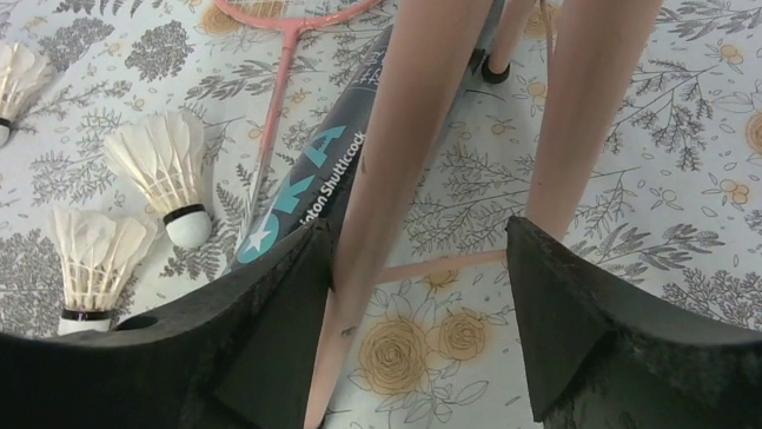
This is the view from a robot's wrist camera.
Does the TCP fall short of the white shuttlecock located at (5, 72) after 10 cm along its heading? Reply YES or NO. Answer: YES
